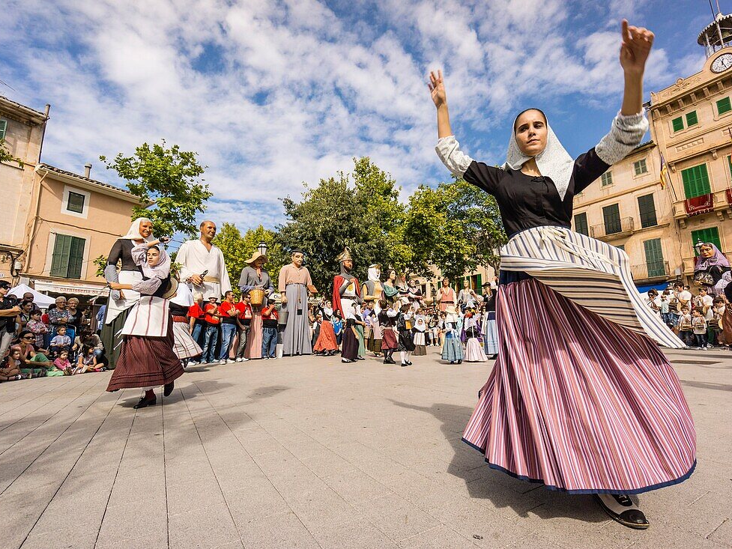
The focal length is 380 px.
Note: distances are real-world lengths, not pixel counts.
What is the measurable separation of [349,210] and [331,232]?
1.91 metres

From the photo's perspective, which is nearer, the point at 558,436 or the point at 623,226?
the point at 558,436

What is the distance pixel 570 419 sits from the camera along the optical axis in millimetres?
1803

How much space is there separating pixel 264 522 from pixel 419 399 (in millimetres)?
2996

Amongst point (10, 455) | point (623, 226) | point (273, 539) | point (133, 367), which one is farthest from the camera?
point (623, 226)

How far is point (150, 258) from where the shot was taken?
4707mm

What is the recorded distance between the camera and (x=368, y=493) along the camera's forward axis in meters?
2.00

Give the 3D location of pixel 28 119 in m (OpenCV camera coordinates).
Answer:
(-18.81, -8.66, 21.67)

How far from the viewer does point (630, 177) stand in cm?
2729

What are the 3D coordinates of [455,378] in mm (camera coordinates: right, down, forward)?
(1501, 1726, 6232)

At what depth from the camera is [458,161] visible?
2.51 meters

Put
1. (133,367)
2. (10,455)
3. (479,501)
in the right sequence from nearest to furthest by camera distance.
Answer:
(479,501), (10,455), (133,367)

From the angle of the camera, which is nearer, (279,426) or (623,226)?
(279,426)

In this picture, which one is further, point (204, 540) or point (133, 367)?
point (133, 367)

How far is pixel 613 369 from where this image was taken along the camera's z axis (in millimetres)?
1870

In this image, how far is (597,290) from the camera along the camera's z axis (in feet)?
6.22

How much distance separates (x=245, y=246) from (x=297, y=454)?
37579mm

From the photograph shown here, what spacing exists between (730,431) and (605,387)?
2.06m

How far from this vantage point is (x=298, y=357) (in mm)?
10955

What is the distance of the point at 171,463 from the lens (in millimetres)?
2588

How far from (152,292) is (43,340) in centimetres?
818

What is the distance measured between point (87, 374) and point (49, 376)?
30.7 inches

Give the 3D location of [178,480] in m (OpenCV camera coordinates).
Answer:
(-1.11, 1.22, 2.28)
